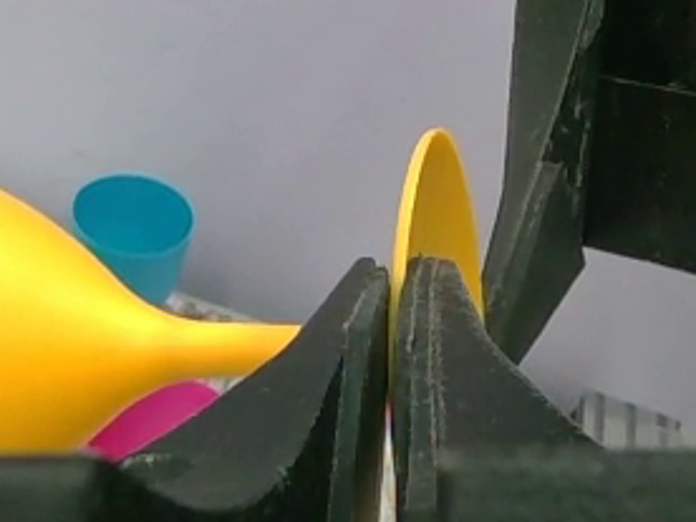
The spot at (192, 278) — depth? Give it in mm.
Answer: Its depth is about 918 millimeters.
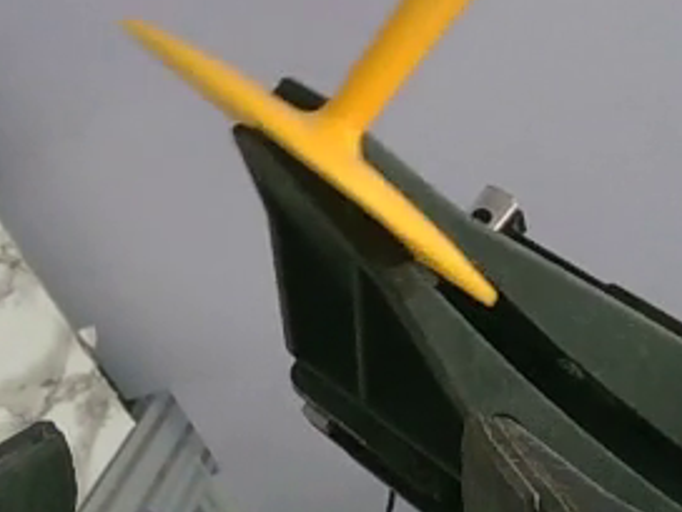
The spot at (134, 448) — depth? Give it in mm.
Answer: Its depth is about 769 millimeters.
